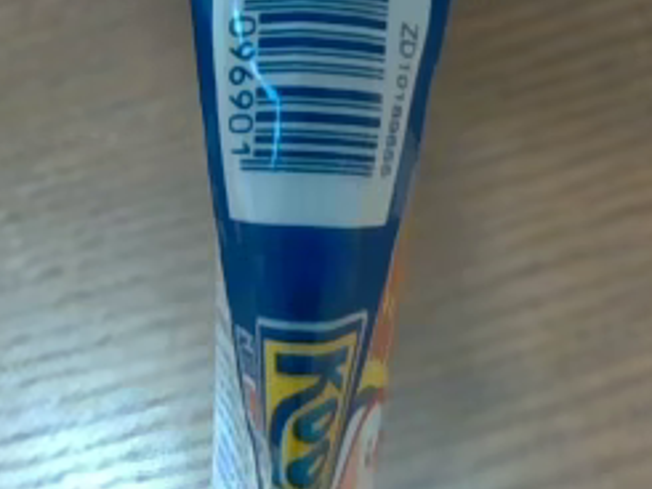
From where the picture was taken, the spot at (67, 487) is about 0.186 m away.
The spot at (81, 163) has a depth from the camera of 0.173 m.
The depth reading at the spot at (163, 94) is 0.171 m.
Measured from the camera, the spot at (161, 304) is 0.179 m away.
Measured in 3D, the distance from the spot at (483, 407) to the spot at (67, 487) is 0.093 m.
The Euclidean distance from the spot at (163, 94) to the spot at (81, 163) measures 0.022 m.
